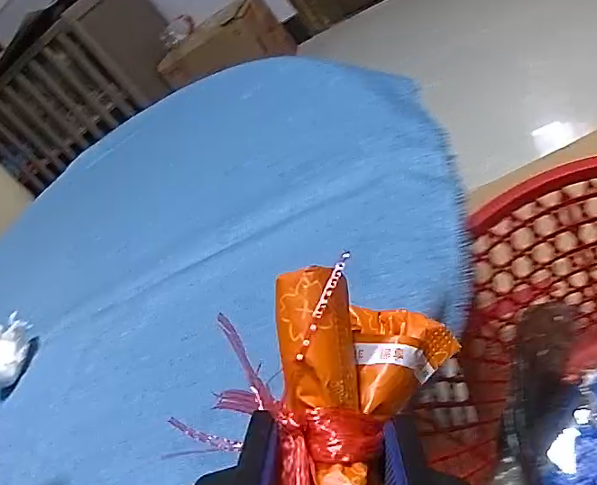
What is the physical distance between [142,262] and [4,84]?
2091 millimetres

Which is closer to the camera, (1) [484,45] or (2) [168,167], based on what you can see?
(2) [168,167]

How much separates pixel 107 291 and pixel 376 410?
357 millimetres

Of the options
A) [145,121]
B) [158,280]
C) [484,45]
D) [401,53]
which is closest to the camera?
[158,280]

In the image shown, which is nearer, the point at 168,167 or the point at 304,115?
the point at 304,115

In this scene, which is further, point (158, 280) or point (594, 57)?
point (594, 57)

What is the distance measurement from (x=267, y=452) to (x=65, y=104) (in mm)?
2332

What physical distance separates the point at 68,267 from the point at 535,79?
129.6 cm

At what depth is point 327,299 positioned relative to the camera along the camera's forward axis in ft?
0.397

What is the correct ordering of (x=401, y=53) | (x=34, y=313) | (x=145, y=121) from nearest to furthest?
(x=34, y=313)
(x=145, y=121)
(x=401, y=53)

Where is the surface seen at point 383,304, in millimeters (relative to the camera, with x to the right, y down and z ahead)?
(38, 27, 244)

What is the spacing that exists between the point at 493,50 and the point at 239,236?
152.0 cm

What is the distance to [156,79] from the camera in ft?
7.429

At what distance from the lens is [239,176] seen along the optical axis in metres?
0.425

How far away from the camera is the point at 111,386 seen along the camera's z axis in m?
0.335

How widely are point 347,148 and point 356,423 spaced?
264mm

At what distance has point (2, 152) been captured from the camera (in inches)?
89.85

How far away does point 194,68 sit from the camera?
7.319ft

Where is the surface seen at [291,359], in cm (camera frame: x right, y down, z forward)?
(-0.2, 2.5, 11.8)

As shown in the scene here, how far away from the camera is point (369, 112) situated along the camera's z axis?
374 millimetres

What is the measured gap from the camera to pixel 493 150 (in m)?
1.285

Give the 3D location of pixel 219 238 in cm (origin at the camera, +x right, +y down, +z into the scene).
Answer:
(-5.3, -0.3, 37.4)

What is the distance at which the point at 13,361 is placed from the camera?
0.411 m
